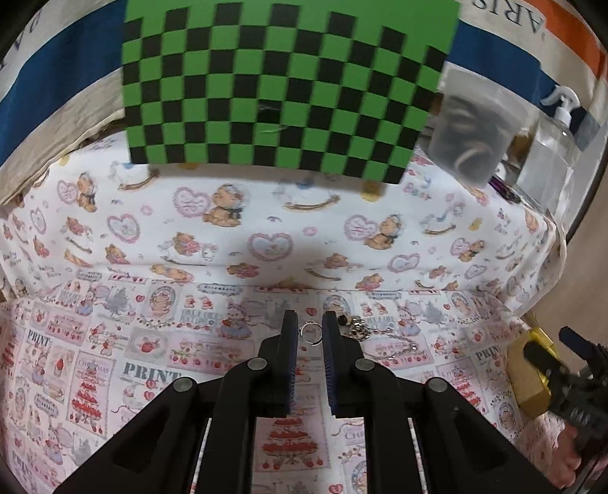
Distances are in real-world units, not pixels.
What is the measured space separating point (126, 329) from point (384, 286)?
26.7cm

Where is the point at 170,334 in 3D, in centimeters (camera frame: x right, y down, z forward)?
(-11.6, 7.5, 17.7)

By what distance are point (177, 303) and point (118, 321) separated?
6.6cm

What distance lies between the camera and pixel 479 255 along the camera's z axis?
23.7 cm

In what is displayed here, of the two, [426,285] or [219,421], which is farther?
[426,285]

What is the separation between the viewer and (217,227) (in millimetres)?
178

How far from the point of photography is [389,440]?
43mm

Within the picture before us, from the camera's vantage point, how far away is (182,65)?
82 mm

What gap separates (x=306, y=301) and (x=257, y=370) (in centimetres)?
16.2

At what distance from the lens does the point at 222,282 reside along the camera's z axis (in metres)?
0.227

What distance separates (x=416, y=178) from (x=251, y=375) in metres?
0.172

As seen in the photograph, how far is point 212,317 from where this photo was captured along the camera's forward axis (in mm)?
200

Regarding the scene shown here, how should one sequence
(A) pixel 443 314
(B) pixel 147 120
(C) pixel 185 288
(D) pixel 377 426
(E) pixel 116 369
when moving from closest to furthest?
(D) pixel 377 426
(B) pixel 147 120
(E) pixel 116 369
(C) pixel 185 288
(A) pixel 443 314

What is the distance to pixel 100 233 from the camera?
164 mm

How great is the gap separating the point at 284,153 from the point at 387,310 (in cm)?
19.1

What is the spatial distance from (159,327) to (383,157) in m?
0.221

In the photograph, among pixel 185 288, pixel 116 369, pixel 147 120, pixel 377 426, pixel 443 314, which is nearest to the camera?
pixel 377 426

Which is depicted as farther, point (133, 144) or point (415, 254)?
point (415, 254)

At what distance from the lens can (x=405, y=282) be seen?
25.2 cm

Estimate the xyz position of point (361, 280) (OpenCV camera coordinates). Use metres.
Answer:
(0.059, 0.034, 0.241)

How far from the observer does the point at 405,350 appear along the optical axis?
0.675 feet

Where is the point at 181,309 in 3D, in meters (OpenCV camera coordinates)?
(-0.113, 0.057, 0.198)

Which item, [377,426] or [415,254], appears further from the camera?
[415,254]
